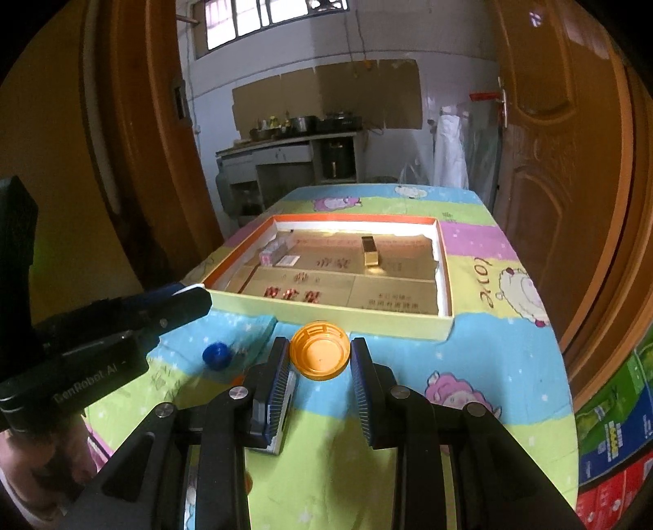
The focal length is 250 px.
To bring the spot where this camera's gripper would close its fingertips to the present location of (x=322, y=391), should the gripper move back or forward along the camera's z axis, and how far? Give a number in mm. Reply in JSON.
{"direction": "forward", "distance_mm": 70}

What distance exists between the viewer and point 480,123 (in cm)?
132.5

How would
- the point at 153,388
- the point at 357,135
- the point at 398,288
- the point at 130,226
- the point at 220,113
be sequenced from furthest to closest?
the point at 220,113 → the point at 357,135 → the point at 130,226 → the point at 398,288 → the point at 153,388

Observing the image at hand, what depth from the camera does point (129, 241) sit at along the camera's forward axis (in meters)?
0.308

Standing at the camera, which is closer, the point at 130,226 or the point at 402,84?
the point at 130,226

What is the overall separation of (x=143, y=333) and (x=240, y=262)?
11.54 inches

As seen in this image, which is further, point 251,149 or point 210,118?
point 210,118

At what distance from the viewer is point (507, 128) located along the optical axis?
2.403 feet

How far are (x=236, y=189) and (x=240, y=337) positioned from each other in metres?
2.162

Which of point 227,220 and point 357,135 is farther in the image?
point 227,220

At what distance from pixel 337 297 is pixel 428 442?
0.243 metres

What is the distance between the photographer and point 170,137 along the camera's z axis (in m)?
0.311

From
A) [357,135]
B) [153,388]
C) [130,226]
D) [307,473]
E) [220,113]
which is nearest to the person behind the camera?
[307,473]

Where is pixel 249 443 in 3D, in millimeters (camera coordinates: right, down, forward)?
(-21, 48, 61)

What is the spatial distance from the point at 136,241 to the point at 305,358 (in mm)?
366

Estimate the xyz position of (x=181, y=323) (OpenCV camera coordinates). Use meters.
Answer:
(-0.081, 0.026, 0.128)

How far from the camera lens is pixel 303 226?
1.487ft

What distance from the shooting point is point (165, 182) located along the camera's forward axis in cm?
33.4

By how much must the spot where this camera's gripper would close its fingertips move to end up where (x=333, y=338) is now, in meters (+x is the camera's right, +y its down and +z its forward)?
(0.004, -0.007, -0.008)

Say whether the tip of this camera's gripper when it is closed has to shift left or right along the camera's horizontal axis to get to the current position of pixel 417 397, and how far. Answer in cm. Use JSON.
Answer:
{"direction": "right", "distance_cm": 2.9}

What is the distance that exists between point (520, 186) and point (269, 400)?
108.5 centimetres

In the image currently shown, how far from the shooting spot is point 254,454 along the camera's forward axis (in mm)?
156

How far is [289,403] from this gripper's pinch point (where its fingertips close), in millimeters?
97

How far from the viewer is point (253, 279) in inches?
13.58

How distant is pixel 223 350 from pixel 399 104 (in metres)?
2.246

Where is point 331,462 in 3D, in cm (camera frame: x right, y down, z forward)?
(0.7, 13.3, 14.7)

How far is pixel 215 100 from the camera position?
6.569 feet
